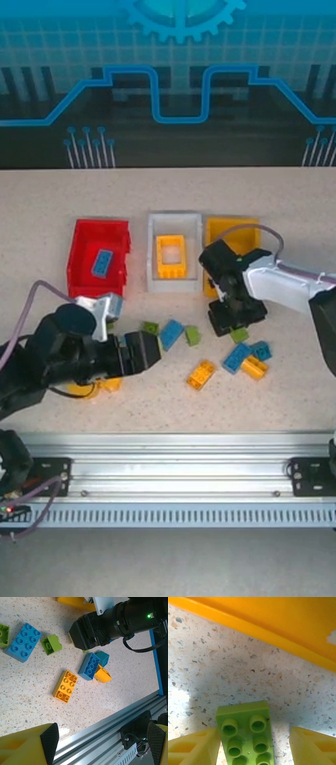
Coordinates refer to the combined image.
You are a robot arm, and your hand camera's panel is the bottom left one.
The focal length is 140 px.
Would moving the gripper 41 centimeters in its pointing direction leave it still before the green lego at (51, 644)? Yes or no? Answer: No
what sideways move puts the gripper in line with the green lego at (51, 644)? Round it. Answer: The horizontal offset in the image from the tool tip to the green lego at (51, 644) is 10 centimeters left.
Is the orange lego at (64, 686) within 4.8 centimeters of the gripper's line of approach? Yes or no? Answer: No
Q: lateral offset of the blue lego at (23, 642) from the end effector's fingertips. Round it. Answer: The side offset from the fingertips to the blue lego at (23, 642) works out to 14 centimeters left.
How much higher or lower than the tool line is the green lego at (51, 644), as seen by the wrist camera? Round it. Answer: Aligning the fingers with the green lego at (51, 644), as seen in the wrist camera, takes a vertical move of 2 centimeters up.
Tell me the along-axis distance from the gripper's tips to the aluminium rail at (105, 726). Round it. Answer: The axial distance from the jaws to the aluminium rail at (105, 726) is 21 centimeters.
